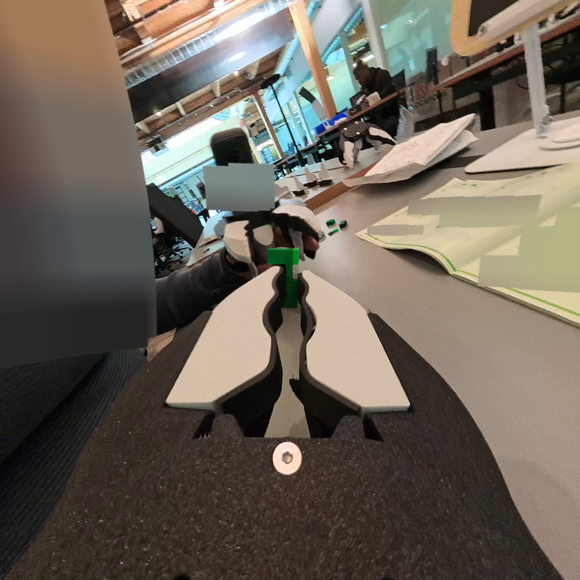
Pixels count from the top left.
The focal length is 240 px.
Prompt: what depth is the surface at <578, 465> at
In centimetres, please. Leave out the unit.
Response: 9.9

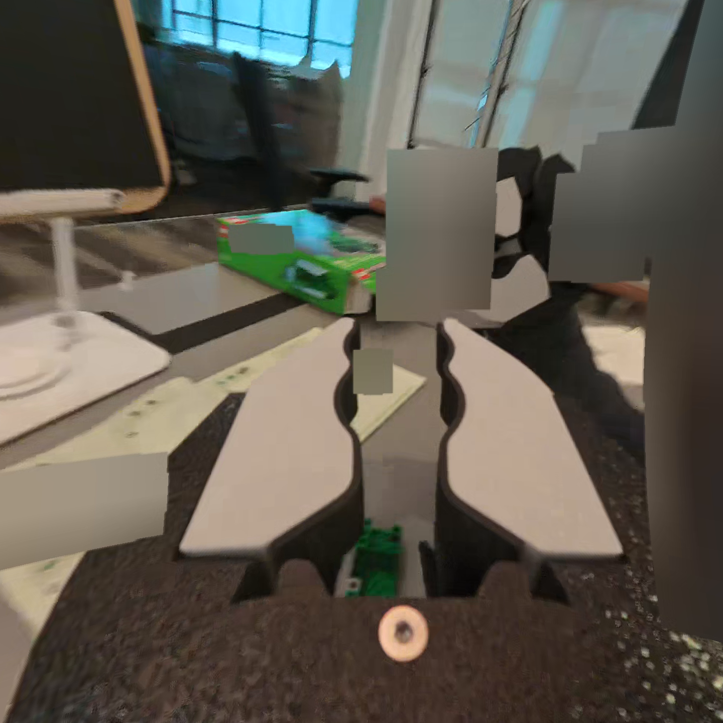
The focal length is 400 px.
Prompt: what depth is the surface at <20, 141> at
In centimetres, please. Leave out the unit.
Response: 33.3

